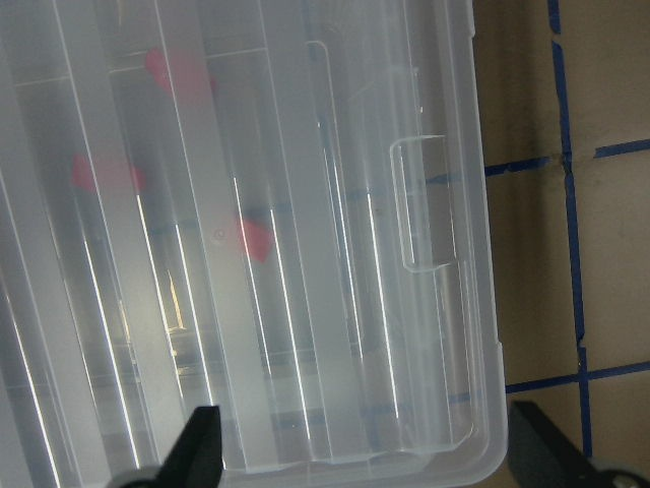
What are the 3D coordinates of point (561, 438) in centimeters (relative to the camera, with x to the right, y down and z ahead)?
(5.9, 5.1, 12.0)

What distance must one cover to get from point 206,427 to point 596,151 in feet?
1.57

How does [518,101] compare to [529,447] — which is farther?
[518,101]

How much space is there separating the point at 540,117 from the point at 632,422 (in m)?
0.36

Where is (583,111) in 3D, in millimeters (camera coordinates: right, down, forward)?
(252, -129, 467)

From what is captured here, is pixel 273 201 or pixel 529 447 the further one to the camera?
pixel 273 201

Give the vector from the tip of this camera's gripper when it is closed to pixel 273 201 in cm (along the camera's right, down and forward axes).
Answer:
(-6.9, -10.0, 31.6)

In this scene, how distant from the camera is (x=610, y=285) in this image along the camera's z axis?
0.50 metres

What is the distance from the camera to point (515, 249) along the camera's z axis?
49.1 cm

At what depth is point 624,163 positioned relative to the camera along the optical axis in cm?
47.6

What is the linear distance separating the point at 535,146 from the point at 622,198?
0.353ft

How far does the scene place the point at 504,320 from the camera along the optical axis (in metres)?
0.50

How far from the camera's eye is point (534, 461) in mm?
126

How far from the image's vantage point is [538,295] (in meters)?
0.50

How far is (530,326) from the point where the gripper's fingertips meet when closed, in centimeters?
40.3

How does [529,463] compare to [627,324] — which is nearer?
[529,463]

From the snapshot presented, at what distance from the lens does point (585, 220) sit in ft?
1.59

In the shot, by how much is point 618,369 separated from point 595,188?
204 millimetres

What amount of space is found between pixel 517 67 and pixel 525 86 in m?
0.02

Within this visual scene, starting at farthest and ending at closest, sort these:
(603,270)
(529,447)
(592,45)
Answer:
(603,270), (592,45), (529,447)

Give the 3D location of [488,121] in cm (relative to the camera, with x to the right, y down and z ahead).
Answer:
(15.6, -11.9, 46.8)

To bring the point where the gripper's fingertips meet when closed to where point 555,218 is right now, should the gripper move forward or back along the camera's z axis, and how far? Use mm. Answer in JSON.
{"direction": "forward", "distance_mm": 326}

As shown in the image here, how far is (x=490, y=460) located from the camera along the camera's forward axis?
13.78 inches

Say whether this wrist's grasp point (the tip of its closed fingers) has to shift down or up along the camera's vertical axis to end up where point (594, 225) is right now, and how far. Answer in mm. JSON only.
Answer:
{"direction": "up", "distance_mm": 76}

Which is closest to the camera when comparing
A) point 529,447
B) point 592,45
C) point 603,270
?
point 529,447

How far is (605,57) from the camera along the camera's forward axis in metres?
0.46

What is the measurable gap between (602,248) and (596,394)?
16.6 cm
